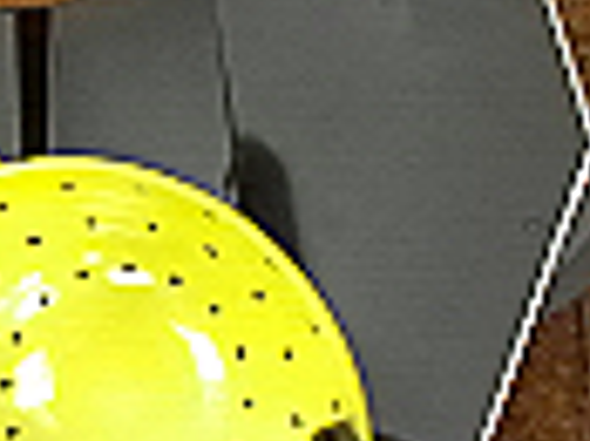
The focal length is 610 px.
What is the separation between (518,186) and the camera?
0.393 metres

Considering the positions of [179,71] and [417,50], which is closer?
[417,50]

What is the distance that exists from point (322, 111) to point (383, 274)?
4.83 inches

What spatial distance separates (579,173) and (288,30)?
22.3 cm

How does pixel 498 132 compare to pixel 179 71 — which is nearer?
pixel 498 132

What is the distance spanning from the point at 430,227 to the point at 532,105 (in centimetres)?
10.3

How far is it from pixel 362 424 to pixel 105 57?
0.507 m

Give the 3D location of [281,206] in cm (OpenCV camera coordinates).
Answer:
(-1.0, -1.0, 43.4)

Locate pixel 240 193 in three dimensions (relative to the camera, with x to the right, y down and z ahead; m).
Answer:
(-0.040, -0.020, 0.443)

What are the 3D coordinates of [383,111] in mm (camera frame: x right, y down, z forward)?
(61, -76, 425)

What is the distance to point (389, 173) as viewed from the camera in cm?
41.8

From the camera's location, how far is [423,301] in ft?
1.306

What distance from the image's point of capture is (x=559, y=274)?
1.272 ft

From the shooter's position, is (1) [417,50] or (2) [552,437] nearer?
(1) [417,50]

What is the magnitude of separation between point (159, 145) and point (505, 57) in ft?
0.911

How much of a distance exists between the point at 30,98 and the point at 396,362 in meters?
0.398

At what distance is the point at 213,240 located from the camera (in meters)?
0.143

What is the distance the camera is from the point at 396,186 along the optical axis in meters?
0.415

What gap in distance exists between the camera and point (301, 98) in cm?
44.2

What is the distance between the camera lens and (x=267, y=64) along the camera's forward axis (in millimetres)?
453

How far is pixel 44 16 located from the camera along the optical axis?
22.74 inches
